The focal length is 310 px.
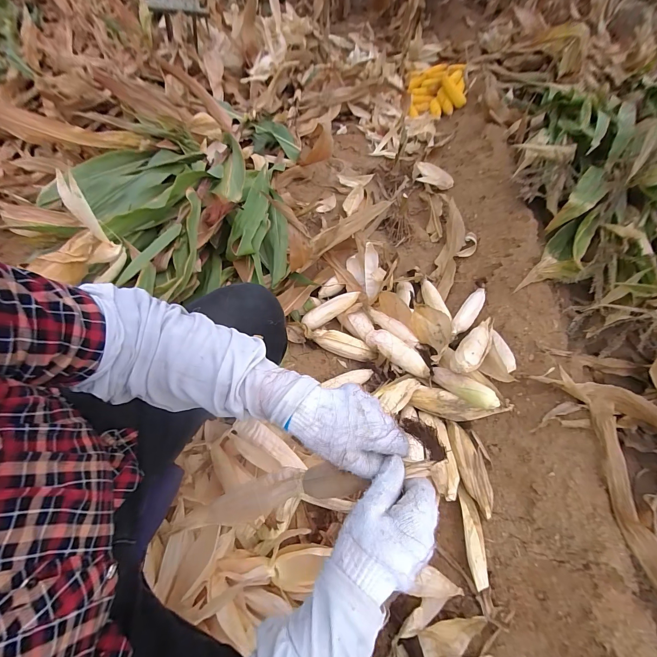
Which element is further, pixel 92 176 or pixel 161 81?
pixel 161 81

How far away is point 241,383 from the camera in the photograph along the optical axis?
334 mm

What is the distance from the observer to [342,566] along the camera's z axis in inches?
10.61

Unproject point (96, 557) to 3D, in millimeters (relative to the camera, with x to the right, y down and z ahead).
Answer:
(-199, 195, 256)

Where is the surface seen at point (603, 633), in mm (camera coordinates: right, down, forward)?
(493, 547, 554)

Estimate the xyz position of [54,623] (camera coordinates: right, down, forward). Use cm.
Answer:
(-19.1, 20.6, 20.9)

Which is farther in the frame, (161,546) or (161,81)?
(161,81)

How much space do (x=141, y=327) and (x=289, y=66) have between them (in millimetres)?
1845

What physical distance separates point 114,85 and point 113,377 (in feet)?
4.756

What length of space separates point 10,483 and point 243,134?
130.8cm

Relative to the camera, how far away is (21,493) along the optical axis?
0.667 ft

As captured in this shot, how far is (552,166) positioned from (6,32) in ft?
8.665

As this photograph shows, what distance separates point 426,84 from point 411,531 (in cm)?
233.1

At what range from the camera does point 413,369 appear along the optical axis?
2.852ft

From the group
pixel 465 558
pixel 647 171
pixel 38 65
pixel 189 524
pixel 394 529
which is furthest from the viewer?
pixel 38 65

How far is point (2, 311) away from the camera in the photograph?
0.691 ft

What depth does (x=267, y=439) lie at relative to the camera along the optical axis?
2.143 ft

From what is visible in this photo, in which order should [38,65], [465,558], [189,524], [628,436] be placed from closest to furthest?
[189,524] → [465,558] → [628,436] → [38,65]

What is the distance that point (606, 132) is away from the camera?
43.89 inches

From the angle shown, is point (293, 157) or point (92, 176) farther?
point (293, 157)

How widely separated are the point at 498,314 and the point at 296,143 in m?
1.009

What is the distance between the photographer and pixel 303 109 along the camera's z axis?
55.23 inches

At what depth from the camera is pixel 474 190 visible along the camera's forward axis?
126.0 centimetres
